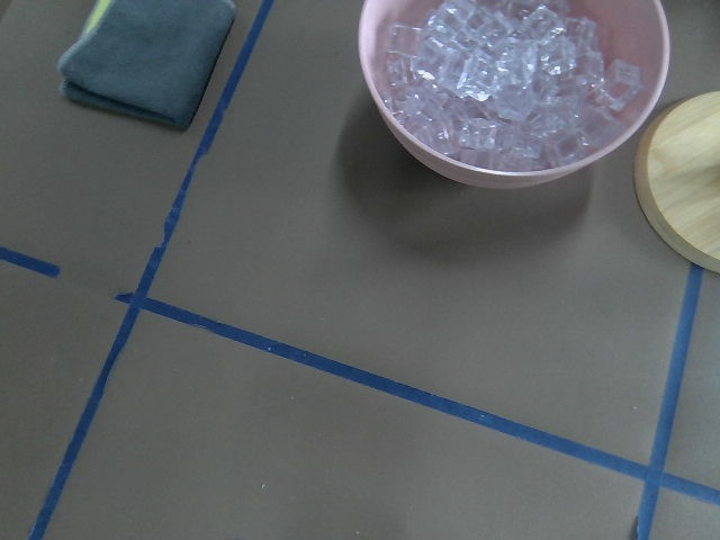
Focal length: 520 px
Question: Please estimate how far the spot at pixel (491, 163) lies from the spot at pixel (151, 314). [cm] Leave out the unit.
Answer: 28.0

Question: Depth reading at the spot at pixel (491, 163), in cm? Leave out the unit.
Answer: 36.1

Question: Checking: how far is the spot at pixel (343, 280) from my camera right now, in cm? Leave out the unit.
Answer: 40.5

